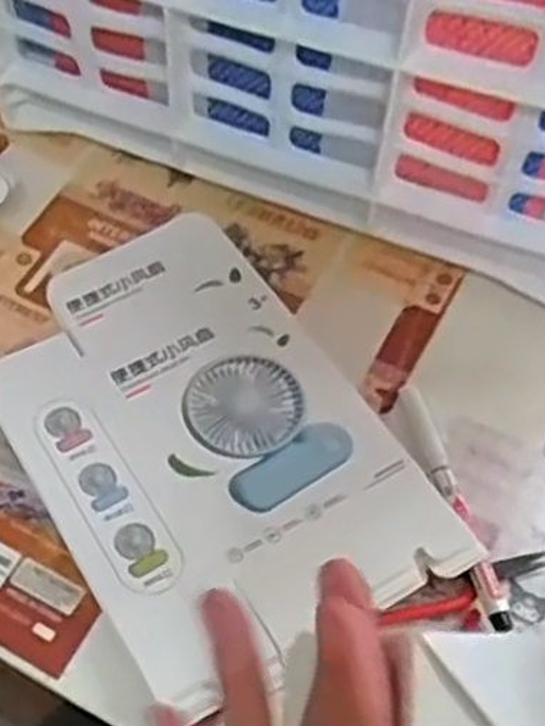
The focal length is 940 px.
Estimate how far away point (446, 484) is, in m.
0.462
